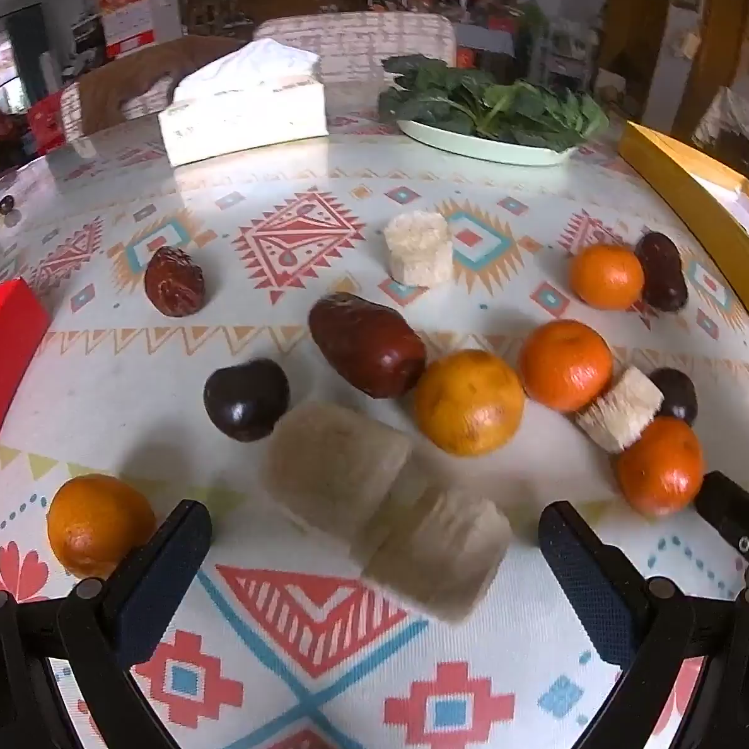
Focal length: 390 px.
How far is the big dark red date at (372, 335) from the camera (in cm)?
12.7
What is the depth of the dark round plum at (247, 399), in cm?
12.3
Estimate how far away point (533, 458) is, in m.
0.126
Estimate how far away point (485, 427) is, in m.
0.106
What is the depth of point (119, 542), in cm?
8.5
